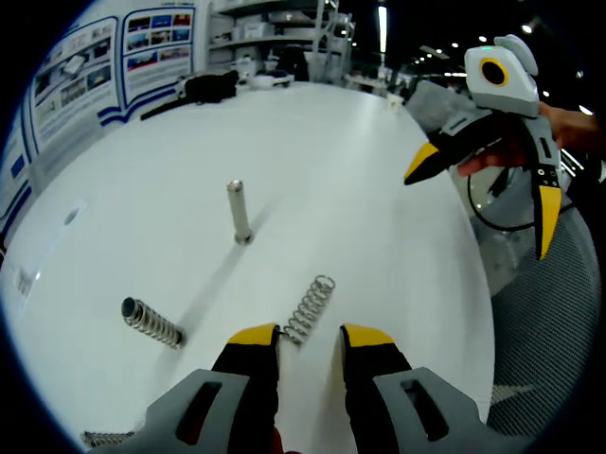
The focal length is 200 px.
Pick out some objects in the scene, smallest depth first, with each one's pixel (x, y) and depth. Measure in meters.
1. metal coil spring: [300, 324], 0.124 m
2. silver metal pin: [244, 235], 0.161 m
3. black bag: [206, 88], 0.571 m

